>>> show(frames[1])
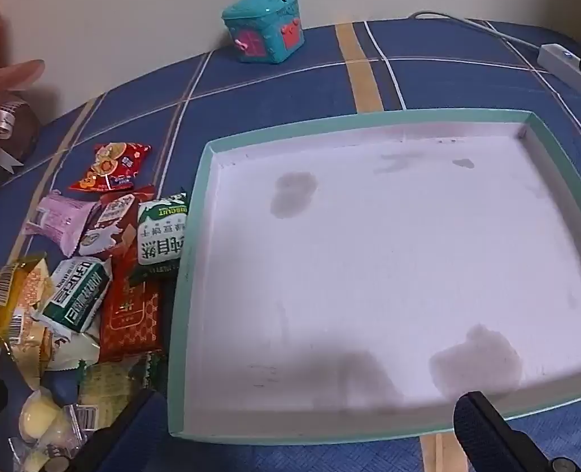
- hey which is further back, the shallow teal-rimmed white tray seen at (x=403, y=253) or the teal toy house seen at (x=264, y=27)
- the teal toy house
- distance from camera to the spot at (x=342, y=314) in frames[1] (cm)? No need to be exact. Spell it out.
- twenty-one centimetres
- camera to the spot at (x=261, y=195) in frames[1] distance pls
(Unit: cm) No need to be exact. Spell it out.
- twenty-eight centimetres
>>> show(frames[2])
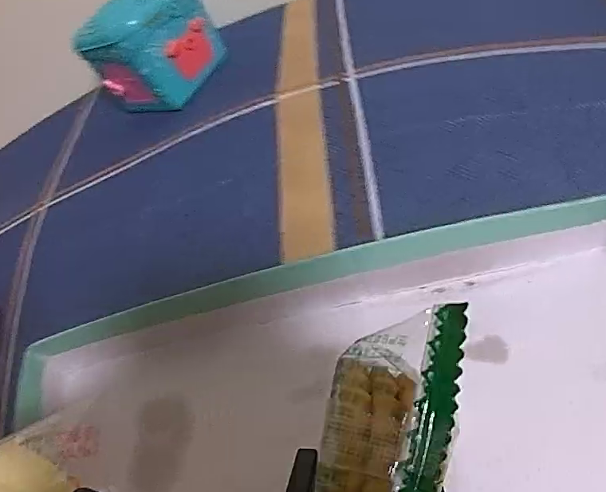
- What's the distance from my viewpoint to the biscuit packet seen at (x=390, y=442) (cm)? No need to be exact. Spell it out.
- nine centimetres
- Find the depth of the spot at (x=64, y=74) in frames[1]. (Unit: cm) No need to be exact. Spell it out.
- forty-eight centimetres
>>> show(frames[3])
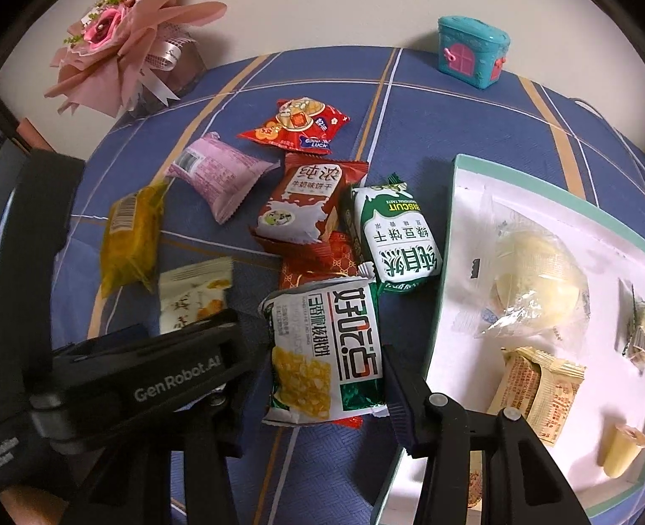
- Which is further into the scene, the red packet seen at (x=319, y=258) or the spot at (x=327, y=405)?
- the red packet seen at (x=319, y=258)
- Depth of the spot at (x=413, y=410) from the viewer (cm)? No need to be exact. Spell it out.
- seven centimetres
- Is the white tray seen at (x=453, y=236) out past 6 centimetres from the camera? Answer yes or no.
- yes
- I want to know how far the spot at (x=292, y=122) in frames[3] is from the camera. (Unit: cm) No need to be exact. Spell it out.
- seventeen centimetres
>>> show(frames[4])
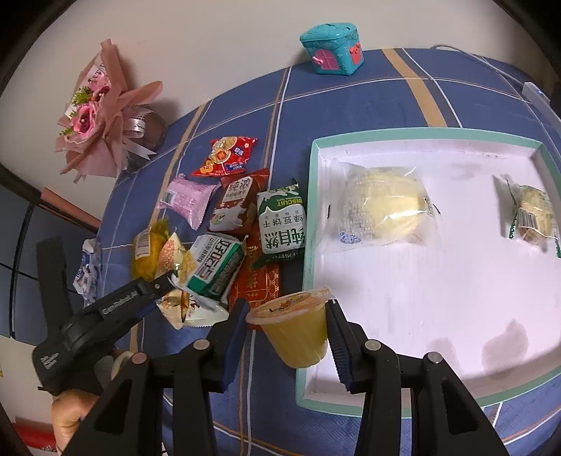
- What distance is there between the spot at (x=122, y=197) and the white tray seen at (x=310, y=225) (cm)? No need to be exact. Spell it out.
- fifty-seven centimetres
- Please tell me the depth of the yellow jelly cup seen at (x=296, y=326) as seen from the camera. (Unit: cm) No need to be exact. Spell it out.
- ten centimetres
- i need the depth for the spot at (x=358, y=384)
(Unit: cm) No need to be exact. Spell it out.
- six centimetres
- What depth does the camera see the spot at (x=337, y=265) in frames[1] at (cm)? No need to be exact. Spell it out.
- twenty-three centimetres
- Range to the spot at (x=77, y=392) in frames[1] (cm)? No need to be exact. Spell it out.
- twenty centimetres
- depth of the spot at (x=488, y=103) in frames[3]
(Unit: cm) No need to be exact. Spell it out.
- twenty-one centimetres
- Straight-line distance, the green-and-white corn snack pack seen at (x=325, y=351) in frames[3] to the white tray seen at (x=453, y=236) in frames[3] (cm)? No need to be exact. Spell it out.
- nine centimetres
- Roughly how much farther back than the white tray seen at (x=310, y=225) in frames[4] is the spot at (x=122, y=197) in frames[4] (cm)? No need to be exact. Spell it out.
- thirty centimetres
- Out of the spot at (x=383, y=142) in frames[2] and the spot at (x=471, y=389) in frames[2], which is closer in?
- the spot at (x=471, y=389) in frames[2]
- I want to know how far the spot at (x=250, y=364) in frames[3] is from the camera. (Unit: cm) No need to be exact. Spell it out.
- nine centimetres
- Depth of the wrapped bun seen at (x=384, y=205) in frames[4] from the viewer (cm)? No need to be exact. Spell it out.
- thirteen centimetres
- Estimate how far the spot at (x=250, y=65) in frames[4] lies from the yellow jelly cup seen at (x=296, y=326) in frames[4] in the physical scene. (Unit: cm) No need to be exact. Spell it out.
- forty-nine centimetres
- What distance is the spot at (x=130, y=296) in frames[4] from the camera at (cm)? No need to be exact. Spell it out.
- twelve centimetres
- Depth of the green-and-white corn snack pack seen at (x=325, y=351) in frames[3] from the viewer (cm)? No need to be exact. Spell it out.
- ten centimetres
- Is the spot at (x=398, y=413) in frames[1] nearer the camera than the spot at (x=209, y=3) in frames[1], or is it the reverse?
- the spot at (x=398, y=413) in frames[1]
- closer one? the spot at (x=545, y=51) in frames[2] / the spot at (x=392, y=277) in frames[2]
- the spot at (x=392, y=277) in frames[2]
